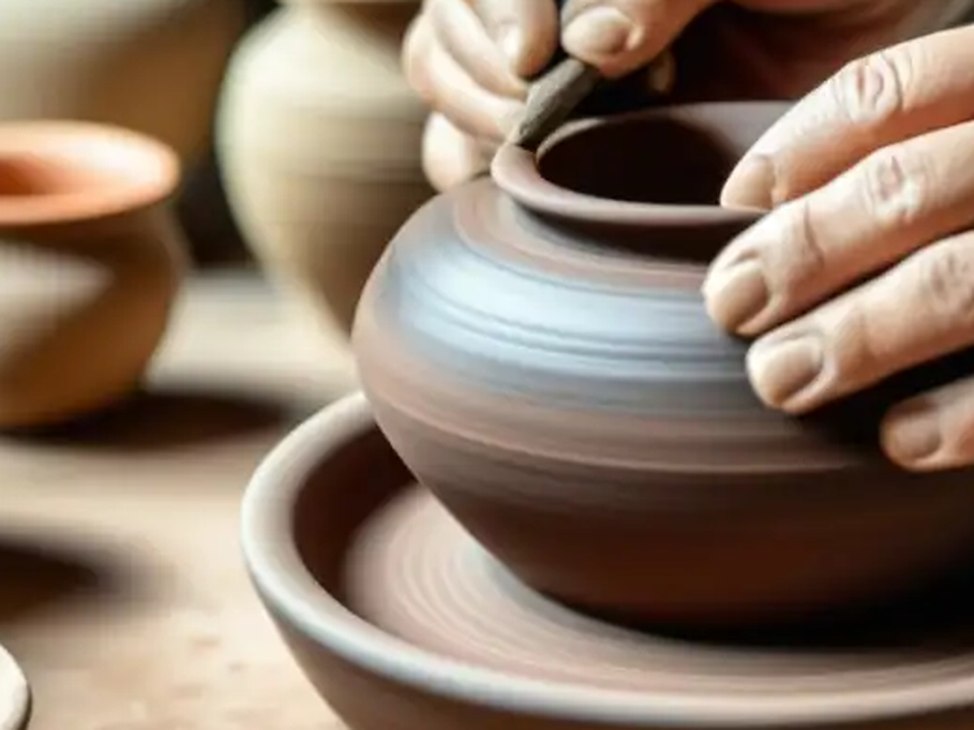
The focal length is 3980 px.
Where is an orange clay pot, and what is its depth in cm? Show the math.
Position in the image: (47, 261)
Endpoints: (8, 124), (89, 411)
Span in the image = sqrt((89 - 8)^2 + (411 - 124)^2) = 298 px
True span: about 8.2 cm
Distance = focal length * true span / span in the image = 3980 * 8.2 / 298 = 109.5 cm
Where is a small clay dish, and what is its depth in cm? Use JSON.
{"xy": [774, 697], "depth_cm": 84.7}
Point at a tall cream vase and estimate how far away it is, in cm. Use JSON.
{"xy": [327, 113], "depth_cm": 116.1}
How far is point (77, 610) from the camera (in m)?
0.982
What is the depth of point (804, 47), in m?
1.057
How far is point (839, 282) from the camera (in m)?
0.861
